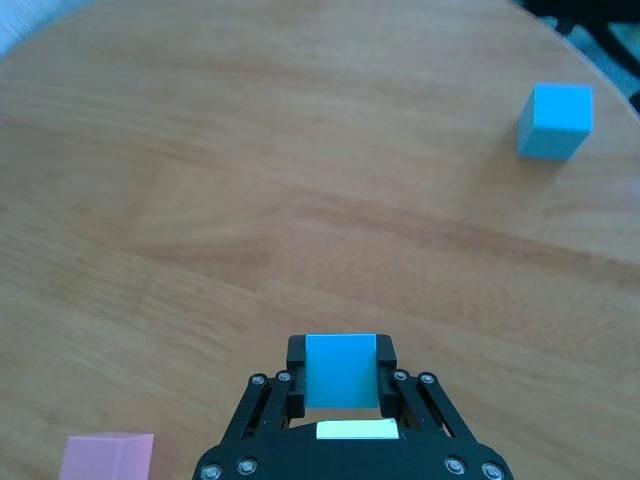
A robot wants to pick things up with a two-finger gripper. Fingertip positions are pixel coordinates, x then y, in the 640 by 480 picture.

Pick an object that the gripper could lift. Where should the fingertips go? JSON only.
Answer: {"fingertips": [[500, 128], [594, 136]]}

